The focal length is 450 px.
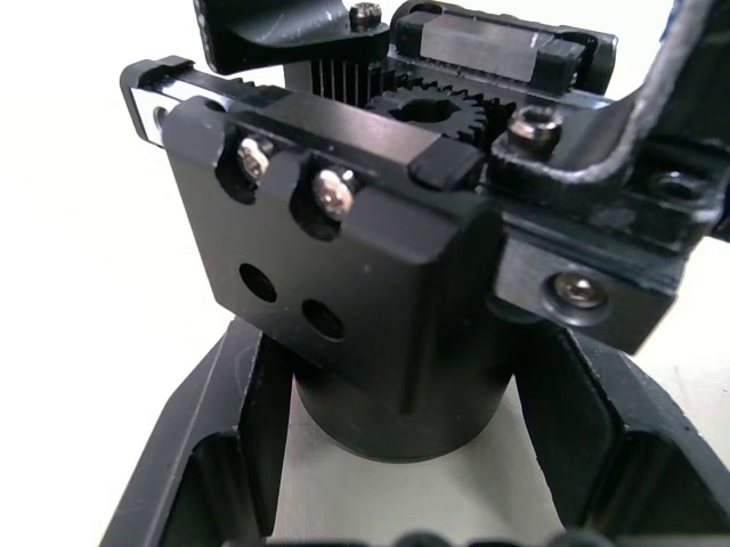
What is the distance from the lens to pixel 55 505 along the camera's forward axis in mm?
79

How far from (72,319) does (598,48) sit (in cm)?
12.1

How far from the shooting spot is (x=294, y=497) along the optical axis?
0.08 m

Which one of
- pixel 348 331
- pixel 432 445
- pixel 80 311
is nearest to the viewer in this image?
pixel 348 331

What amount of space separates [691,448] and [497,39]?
5.8 centimetres

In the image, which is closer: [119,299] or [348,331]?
[348,331]

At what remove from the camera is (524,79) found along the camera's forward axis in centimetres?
6.2

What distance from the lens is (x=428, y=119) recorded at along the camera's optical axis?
61 mm

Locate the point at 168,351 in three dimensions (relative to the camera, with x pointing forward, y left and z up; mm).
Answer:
(101, 45, -18)

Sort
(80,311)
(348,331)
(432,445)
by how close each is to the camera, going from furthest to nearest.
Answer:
(80,311) > (432,445) > (348,331)

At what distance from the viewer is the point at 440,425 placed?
0.07 metres

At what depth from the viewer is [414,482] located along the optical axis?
0.08 m

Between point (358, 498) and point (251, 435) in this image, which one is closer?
point (251, 435)

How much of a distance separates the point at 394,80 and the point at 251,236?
1.29 inches

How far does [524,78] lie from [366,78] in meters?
0.02

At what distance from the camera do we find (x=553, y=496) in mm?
69

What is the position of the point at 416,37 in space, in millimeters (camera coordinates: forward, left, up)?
(66, -8, 35)

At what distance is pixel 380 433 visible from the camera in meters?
0.07

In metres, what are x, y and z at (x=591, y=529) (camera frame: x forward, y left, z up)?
(0.063, -0.032, -0.037)

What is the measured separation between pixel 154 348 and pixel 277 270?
0.213 feet

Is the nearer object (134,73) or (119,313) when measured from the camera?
(134,73)

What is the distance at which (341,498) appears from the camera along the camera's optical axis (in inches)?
3.22

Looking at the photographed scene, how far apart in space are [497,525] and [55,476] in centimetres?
8.2
